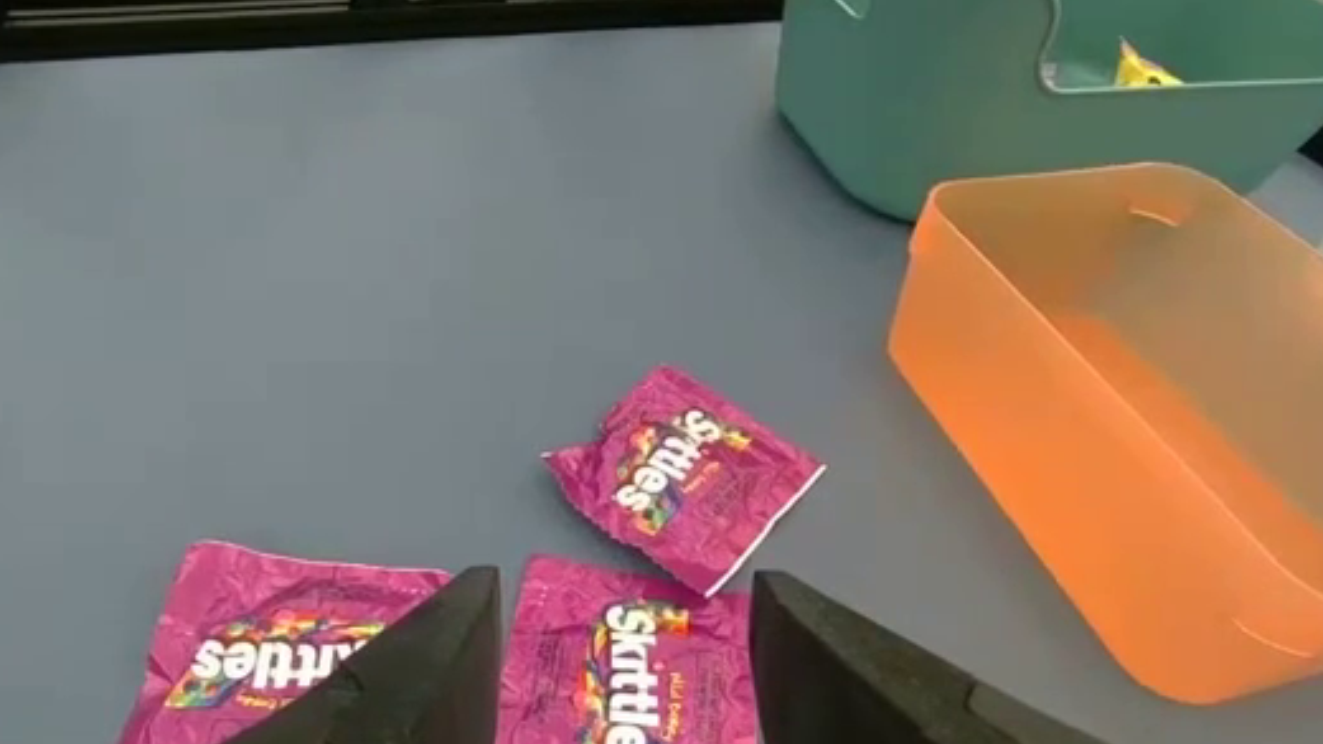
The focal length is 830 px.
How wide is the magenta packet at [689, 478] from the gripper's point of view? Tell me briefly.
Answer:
About 6.7 cm, judging by the image.
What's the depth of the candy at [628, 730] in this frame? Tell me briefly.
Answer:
Maybe 22.1 cm.
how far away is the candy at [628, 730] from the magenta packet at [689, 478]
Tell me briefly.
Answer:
Straight line: 8.9 cm.
